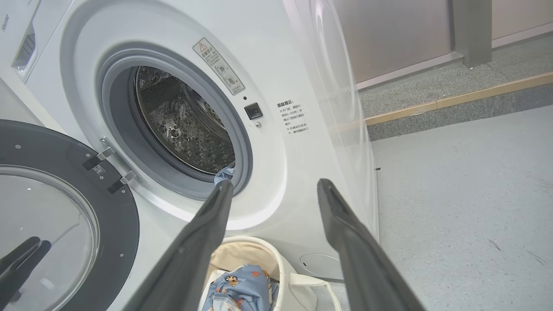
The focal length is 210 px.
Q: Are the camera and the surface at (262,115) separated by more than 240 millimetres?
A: Yes
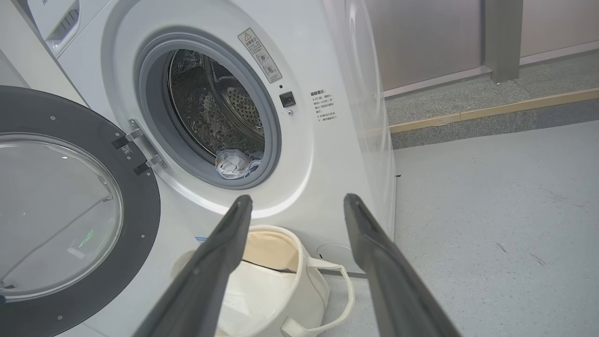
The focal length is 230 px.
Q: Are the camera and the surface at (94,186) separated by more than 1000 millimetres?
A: No
